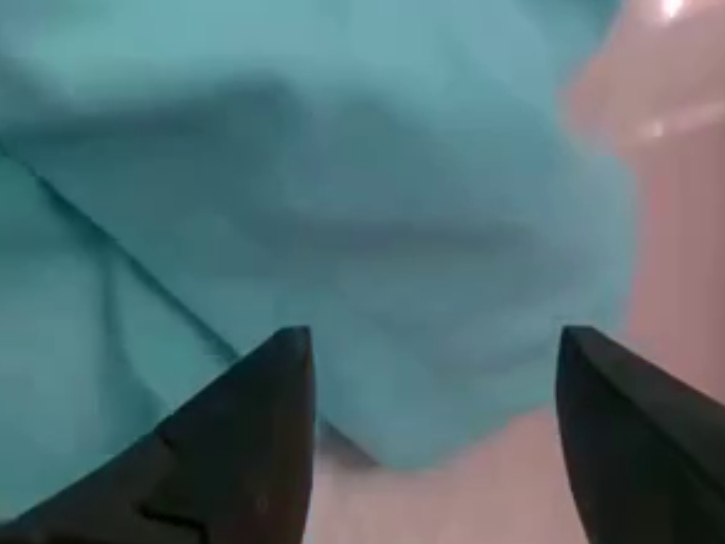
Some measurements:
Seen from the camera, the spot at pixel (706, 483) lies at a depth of 2.9 in.
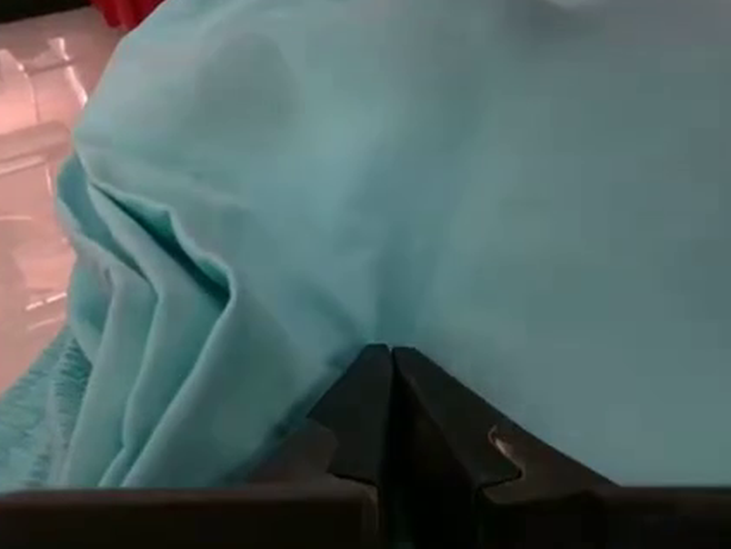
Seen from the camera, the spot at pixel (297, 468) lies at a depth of 2.4 in.
